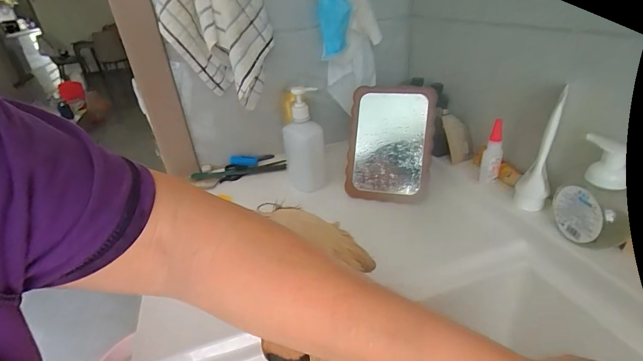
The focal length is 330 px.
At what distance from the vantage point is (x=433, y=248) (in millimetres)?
525

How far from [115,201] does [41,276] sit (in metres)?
0.051

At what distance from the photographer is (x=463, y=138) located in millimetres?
679

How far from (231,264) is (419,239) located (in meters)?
0.405

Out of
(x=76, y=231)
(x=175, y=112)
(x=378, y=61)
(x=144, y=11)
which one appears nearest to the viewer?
(x=76, y=231)

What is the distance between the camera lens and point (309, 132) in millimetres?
628

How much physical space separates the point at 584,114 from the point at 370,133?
334 mm

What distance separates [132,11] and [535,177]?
2.402 feet

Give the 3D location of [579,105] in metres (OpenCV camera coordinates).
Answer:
(0.377, -0.110, 0.483)

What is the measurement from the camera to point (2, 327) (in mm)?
161

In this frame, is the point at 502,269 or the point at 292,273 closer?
the point at 292,273

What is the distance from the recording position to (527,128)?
549 mm

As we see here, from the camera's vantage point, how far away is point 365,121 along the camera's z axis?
0.650m

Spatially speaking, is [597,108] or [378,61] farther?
[378,61]

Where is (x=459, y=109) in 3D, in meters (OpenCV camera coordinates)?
(0.290, -0.150, 0.696)

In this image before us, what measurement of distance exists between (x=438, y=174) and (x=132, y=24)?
632 millimetres

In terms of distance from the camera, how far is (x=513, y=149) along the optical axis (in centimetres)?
58.5

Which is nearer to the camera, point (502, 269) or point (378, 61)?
point (502, 269)

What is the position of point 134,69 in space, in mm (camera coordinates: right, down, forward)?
(-379, -224, 668)

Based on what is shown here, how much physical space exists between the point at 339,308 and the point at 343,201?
0.450m

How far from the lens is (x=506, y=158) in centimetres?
59.2

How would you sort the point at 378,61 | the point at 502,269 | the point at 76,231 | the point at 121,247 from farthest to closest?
the point at 378,61 → the point at 502,269 → the point at 121,247 → the point at 76,231

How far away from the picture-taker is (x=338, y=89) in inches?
31.16
